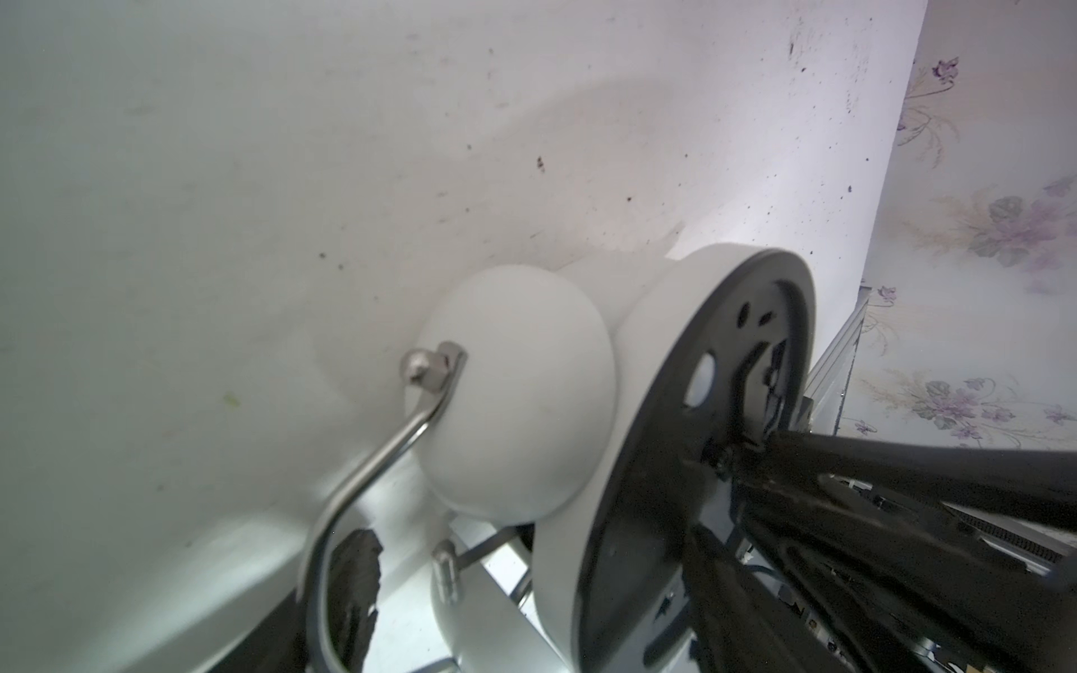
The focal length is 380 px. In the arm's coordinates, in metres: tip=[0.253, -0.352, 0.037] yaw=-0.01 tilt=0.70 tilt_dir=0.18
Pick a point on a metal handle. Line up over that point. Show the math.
Metal handle: at (439, 377)
Going straight down, the gripper lands at: (532, 545)
Error right in the picture ≈ -0.017 m
Error up in the picture ≈ 0.047 m
Picture right, in the arm's axes = (cos(yaw), sin(yaw)) = (cos(-0.01), sin(-0.01)) = (1.000, -0.010)
Picture up, in the arm's axes = (-sin(yaw), cos(yaw)) = (0.010, 1.000)
Move = error right * picture right + error up * picture up = -0.017 * (1.000, -0.010) + 0.047 * (0.010, 1.000) = (-0.017, 0.047) m
New position = tip + move = (0.253, -0.352) + (-0.017, 0.047) = (0.236, -0.305) m
Distance to move = sqrt((-0.017)^2 + 0.047^2) = 0.050 m
Already lined up (within 0.02 m)? 0.050 >= 0.02, so no
